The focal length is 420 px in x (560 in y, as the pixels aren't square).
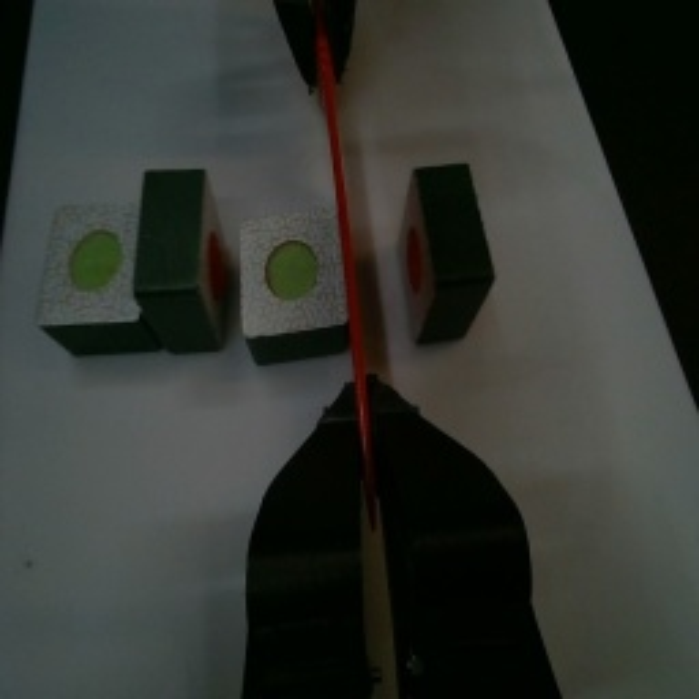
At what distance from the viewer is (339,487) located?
8.7cm

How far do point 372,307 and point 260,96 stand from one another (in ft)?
0.294

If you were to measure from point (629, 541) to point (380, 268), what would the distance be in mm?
113

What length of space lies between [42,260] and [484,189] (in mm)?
178

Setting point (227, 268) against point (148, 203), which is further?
point (227, 268)

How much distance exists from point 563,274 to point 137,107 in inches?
7.36

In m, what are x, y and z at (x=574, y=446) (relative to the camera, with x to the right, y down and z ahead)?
(0.080, 0.026, 0.150)

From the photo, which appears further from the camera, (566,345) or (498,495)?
(566,345)

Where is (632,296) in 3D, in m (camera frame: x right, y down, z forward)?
(0.112, -0.016, 0.167)

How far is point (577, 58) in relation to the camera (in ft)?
0.652

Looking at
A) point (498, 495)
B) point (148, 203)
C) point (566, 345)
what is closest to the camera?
point (498, 495)

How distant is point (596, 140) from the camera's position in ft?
0.611

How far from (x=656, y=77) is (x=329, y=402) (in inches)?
7.64

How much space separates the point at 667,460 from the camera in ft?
0.492

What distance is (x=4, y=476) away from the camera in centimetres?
13.9

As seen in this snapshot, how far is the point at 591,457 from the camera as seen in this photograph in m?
0.149

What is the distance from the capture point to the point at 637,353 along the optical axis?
0.160 m

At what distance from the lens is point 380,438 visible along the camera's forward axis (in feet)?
0.349

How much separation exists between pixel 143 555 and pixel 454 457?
105mm

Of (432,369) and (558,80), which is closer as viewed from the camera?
(432,369)

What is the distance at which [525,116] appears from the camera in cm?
18.8

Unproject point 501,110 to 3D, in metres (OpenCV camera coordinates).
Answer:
(0.067, -0.081, 0.189)

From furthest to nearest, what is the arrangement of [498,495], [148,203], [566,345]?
[566,345] > [148,203] > [498,495]
